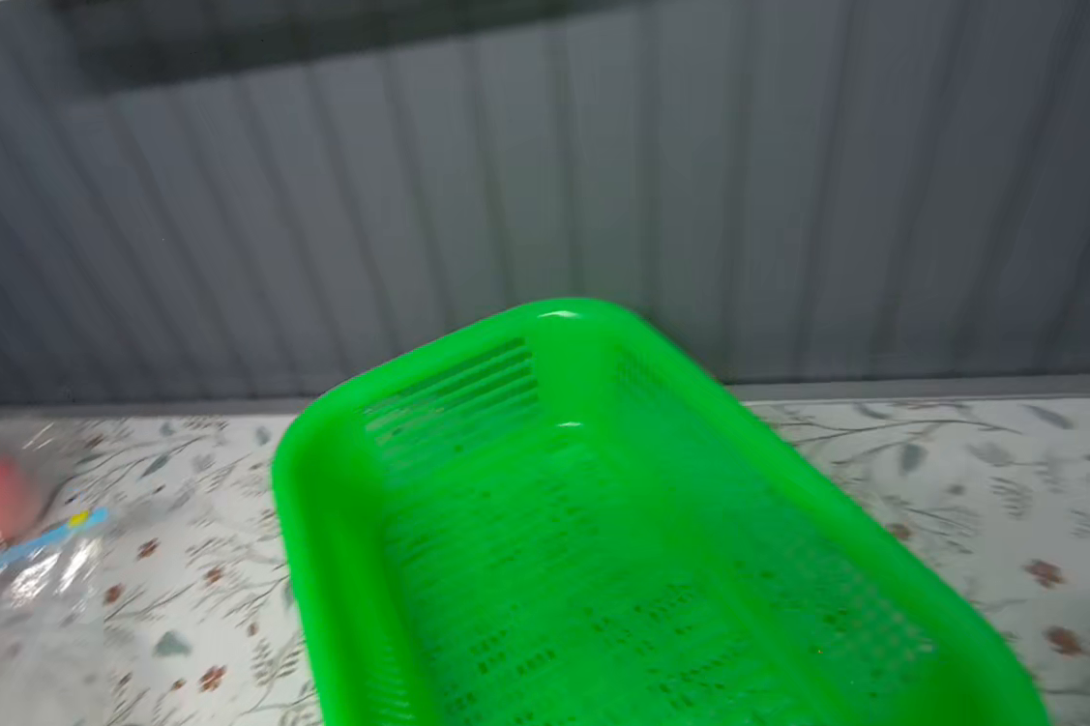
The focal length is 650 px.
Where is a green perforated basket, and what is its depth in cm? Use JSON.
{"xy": [593, 589], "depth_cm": 41.6}
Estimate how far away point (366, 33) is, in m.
0.421
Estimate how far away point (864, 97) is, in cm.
40.0
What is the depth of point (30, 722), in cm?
42.8
